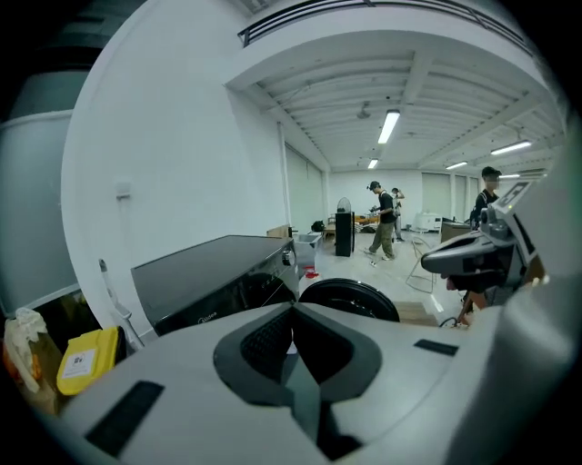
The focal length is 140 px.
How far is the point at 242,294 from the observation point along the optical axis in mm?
331

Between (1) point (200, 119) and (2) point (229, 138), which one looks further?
(2) point (229, 138)

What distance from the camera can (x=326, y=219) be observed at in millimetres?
5942

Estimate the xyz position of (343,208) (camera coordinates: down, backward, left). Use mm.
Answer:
(-808, -3941, -1606)

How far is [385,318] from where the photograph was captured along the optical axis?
0.40 metres

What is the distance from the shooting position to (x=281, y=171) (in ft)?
6.92

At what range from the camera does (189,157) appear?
80.9cm

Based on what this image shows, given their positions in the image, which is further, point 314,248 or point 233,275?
point 314,248

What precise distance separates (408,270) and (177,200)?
3.55m

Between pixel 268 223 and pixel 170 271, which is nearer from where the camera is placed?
pixel 170 271

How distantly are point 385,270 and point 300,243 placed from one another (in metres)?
1.90

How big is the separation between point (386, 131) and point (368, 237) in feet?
12.37

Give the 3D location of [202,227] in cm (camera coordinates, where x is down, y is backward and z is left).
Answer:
(-5.9, -96.0, 68.1)

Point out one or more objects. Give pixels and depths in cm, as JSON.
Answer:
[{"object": "machine", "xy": [214, 281], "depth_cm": 29.4}]

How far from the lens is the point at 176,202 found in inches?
30.20

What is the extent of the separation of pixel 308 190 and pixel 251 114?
9.184 feet

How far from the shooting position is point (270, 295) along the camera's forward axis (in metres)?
0.44

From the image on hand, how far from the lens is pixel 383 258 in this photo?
9.383 feet
